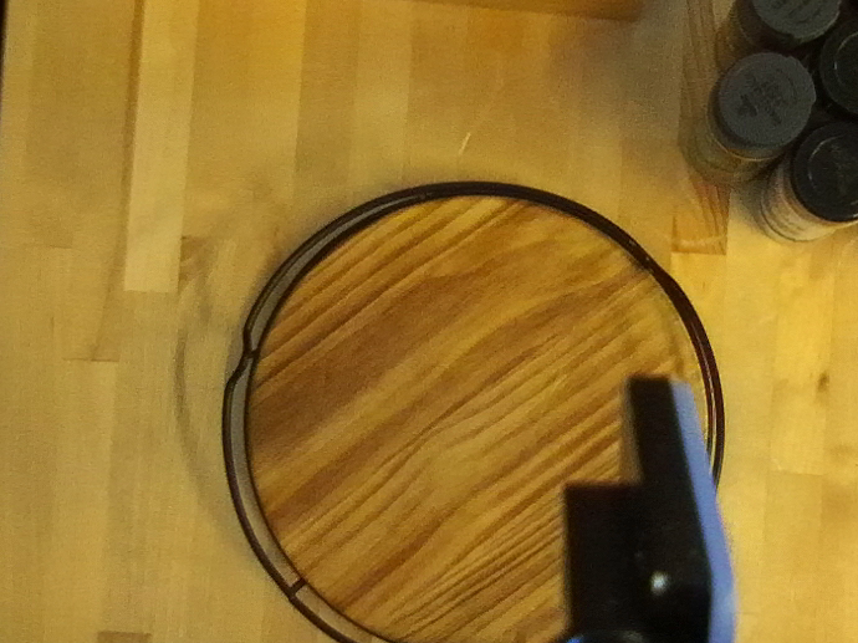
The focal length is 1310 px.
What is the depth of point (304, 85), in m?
0.678
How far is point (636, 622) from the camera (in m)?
0.113
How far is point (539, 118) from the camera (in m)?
0.676
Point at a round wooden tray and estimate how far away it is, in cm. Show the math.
Position in the image: (463, 317)
Endpoints: (287, 595), (621, 230)
Apparent size = √((621 − 287)² + (595 − 230)²) = 495 px
Actual size ≈ 24.6 cm
Distance from the camera = focal length × actual size / apparent size = 1310 × 24.6 / 495 = 65.1 cm
